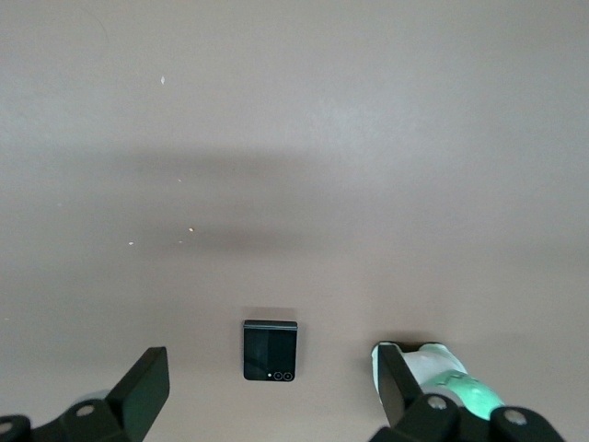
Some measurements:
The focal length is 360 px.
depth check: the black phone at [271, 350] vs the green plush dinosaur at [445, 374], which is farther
The farther one is the black phone.
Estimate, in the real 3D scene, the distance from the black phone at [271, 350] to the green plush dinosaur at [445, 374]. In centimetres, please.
Looks like 21.9 cm.
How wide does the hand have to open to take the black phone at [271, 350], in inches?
I'd say 2.8 in.
